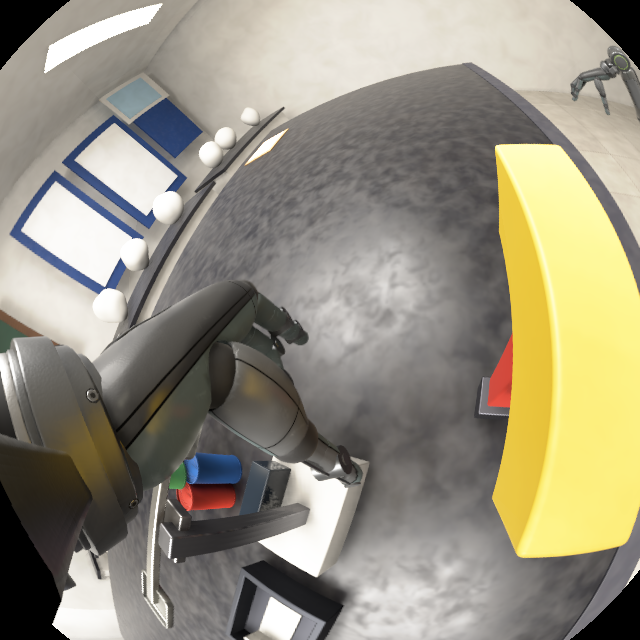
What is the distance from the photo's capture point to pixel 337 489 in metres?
0.22

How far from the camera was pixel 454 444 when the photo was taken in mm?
219

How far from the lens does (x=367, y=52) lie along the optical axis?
179.0 centimetres

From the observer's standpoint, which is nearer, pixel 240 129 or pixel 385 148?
pixel 385 148

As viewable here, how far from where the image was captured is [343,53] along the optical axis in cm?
187.4

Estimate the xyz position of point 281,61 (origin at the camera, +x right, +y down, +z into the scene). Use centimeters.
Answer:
(-56.1, -376.5, 209.4)

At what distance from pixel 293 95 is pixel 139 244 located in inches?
126.66

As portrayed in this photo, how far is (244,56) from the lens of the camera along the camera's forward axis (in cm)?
199.3

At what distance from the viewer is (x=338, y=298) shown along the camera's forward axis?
15.68 inches

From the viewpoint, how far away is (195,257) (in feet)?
2.93

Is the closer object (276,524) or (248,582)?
(276,524)

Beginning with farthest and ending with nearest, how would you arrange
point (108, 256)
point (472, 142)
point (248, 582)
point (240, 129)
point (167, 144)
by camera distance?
point (240, 129) → point (167, 144) → point (108, 256) → point (472, 142) → point (248, 582)

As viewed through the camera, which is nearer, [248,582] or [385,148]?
[248,582]

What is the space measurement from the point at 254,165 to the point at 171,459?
1405 mm

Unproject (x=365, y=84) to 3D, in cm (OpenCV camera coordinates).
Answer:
(64.9, -336.0, 229.5)

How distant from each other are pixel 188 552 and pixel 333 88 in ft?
14.12

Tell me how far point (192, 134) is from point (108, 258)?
256.8cm

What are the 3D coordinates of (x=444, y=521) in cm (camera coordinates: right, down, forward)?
(13.8, 22.3, 18.0)

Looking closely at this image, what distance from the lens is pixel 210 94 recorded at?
8.709 ft

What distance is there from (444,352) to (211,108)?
516.2 centimetres

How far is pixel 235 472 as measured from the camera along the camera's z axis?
334 millimetres

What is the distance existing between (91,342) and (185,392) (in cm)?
383.4

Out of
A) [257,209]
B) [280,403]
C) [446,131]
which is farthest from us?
[257,209]
